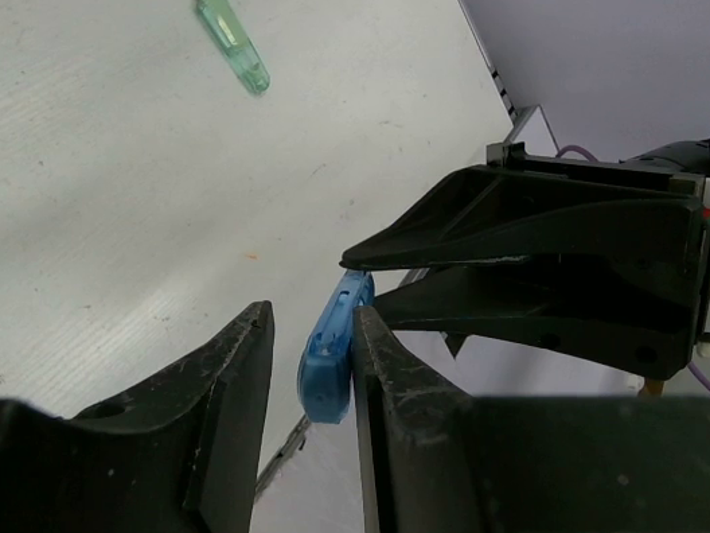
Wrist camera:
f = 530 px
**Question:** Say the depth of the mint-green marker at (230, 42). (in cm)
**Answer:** 42.4 cm

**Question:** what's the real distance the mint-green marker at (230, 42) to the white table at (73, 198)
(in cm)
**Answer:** 18.1 cm

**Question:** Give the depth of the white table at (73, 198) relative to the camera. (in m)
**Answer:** 0.346 m

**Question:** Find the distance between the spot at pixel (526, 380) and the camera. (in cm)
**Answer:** 75.4 cm

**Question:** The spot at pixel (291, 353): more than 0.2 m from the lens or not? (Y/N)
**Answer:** Y

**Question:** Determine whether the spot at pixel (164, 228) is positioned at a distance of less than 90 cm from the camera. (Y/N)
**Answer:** Y

